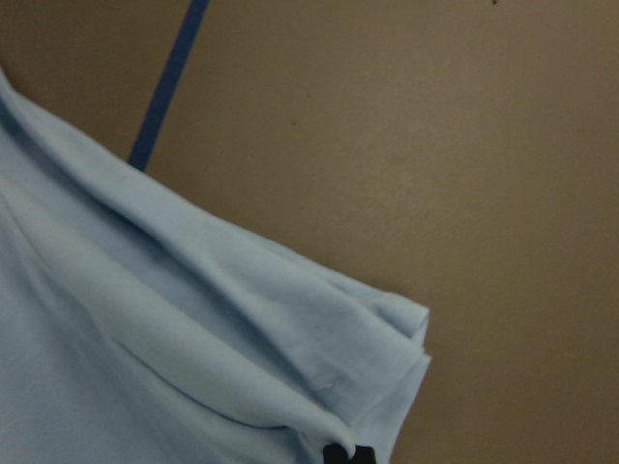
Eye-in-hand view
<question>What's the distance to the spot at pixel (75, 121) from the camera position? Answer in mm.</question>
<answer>Around 225 mm</answer>
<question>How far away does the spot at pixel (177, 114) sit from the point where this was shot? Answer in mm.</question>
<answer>Around 237 mm</answer>
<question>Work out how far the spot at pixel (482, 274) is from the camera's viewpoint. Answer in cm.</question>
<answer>Around 24.8 cm</answer>
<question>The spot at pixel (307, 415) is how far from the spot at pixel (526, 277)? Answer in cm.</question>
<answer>Around 15.4 cm</answer>
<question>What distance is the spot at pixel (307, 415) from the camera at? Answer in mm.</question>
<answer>Around 175 mm</answer>
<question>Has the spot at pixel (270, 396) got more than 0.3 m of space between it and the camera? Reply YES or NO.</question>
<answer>NO</answer>
